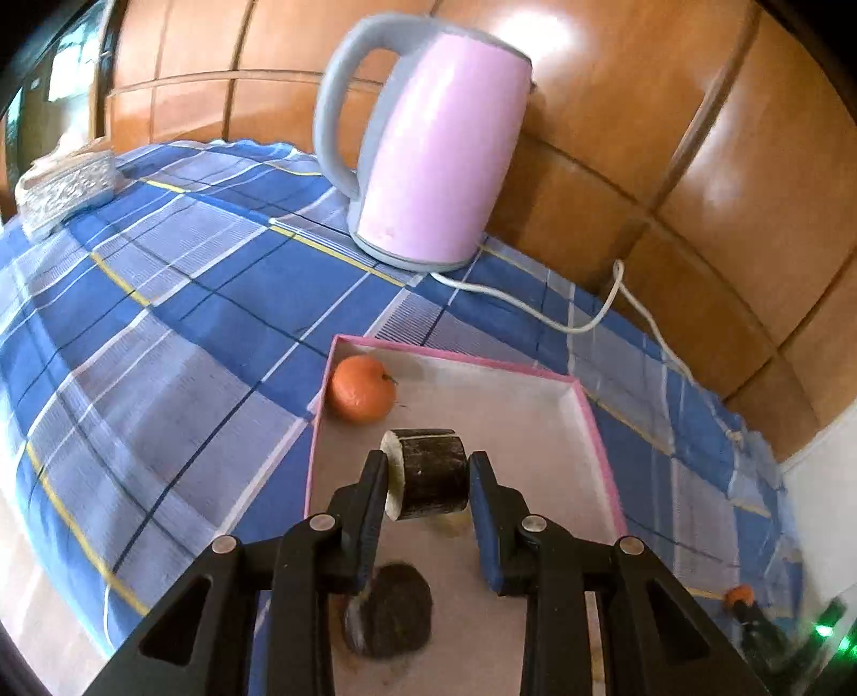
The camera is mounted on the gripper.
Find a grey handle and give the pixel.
(329,109)
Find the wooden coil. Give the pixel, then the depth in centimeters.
There isn't a wooden coil in this view.
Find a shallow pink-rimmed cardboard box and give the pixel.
(535,428)
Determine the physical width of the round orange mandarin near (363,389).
roughly 3.8 centimetres
